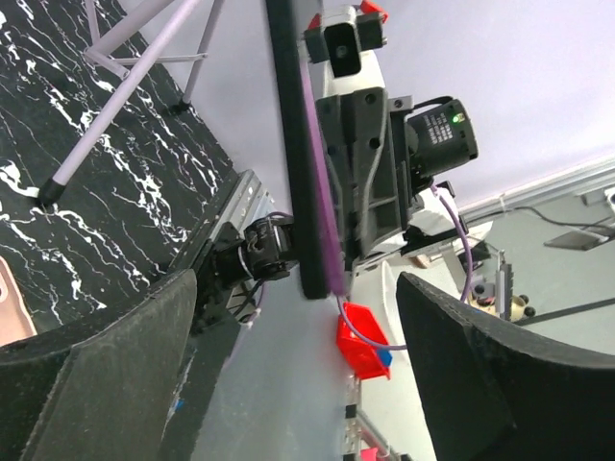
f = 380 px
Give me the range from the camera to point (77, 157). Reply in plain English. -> 38 centimeters or so.
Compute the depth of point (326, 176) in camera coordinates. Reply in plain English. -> About 15 centimeters.
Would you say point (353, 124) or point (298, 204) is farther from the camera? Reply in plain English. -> That's point (353, 124).
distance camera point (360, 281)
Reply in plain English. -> I'd estimate 129 centimeters.
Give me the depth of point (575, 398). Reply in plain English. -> Close to 5 centimeters.
